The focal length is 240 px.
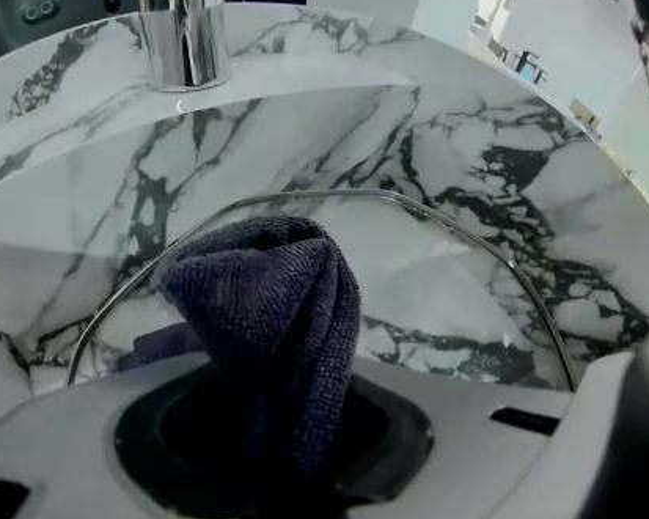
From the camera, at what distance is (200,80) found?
0.089 metres

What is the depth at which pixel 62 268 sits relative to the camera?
8.4cm

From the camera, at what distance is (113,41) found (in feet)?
0.217

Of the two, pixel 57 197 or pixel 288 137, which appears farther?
pixel 288 137

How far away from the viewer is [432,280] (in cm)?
22.4

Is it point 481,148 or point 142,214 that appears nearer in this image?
point 142,214

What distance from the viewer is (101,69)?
7.3cm

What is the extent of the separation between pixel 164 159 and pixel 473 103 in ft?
0.755

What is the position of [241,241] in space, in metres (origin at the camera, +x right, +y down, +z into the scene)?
(-0.026, -0.005, 0.072)

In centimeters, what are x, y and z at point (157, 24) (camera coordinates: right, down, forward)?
(-6.9, -10.6, 5.8)

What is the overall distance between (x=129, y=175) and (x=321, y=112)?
11.6 centimetres

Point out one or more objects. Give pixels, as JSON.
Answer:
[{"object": "dark cloth", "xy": [275, 302]}]

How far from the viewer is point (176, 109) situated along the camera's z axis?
0.258 feet

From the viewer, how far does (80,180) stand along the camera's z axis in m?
0.064

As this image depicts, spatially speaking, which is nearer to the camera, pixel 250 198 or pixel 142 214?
pixel 142 214

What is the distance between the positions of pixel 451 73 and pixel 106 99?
0.253 metres

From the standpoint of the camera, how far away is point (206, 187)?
119 millimetres

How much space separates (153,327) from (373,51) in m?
0.321
